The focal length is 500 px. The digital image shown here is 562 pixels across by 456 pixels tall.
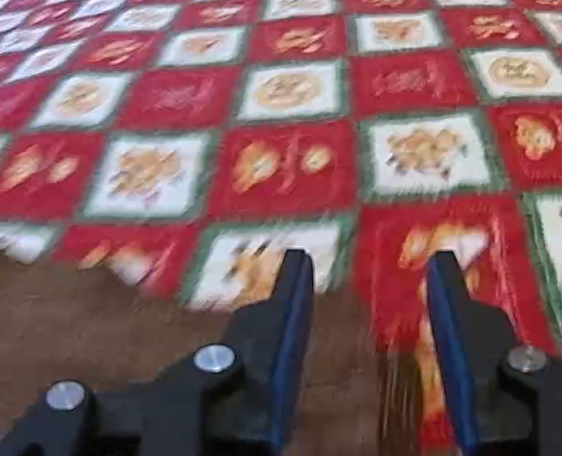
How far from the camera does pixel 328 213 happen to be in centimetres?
23.7

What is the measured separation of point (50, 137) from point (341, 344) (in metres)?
0.246

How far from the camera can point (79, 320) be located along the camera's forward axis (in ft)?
0.691

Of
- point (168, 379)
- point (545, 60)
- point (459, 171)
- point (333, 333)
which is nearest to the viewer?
point (168, 379)

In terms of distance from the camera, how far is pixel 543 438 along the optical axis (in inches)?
2.31

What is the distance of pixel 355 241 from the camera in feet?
0.734

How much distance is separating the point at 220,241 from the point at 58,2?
50.2cm

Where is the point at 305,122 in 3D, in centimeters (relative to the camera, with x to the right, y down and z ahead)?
(1.4, -6.2, 29.1)

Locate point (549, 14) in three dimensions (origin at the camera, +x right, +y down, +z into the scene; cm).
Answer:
(22.4, -17.7, 34.9)

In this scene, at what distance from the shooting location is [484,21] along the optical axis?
35.3 centimetres

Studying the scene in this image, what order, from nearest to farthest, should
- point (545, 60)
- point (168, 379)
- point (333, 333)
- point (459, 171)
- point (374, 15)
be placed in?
point (168, 379) < point (333, 333) < point (459, 171) < point (545, 60) < point (374, 15)

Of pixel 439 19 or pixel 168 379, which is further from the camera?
pixel 439 19

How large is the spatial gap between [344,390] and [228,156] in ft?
0.500

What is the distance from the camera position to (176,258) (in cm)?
23.0

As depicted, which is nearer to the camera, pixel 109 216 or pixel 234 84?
pixel 109 216

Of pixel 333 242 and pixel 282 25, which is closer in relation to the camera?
pixel 333 242

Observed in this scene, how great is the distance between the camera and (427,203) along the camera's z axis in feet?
0.760

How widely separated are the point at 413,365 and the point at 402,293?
0.110 feet

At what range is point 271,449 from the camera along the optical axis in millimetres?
71

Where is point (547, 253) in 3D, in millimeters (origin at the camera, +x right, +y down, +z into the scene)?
(115, 14, 196)

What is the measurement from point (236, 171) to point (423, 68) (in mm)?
150

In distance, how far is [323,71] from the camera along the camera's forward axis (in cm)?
32.9

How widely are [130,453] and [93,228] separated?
19.5 centimetres
